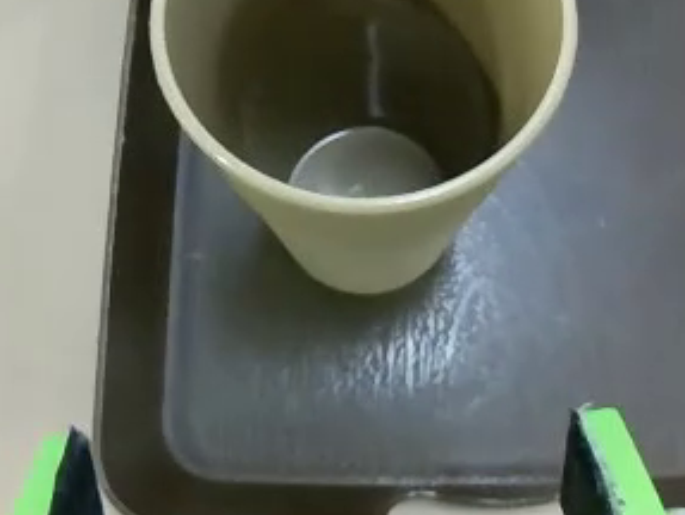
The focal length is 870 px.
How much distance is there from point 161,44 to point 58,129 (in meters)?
0.187

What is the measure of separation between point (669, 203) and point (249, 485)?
192mm

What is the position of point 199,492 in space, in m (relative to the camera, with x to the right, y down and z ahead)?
(-0.050, 0.084, 0.297)

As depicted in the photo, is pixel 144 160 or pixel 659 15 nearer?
pixel 144 160

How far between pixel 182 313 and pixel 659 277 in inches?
7.13

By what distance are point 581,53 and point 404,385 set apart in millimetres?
151

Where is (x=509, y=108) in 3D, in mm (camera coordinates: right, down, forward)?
(44, -38, 221)

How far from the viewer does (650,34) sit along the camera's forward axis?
340 millimetres

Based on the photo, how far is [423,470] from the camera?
0.304 meters

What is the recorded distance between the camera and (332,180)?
1.060ft

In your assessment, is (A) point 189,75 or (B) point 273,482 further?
(B) point 273,482

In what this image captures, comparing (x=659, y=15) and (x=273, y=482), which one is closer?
(x=273, y=482)

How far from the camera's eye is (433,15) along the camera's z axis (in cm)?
24.2

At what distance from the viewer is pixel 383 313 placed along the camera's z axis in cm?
31.6

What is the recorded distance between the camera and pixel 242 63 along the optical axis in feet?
0.748

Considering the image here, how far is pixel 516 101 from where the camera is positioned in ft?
0.694

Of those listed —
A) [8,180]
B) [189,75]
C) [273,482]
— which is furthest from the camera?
[8,180]

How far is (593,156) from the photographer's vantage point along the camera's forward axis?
0.329m

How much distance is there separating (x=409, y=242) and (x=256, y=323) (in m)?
0.127

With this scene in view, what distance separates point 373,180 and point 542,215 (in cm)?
6.6

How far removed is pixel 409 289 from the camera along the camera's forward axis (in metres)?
0.317

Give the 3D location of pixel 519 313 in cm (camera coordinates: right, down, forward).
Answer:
(6.5, 2.1, 31.6)

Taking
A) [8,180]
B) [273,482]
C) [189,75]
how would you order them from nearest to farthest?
[189,75], [273,482], [8,180]
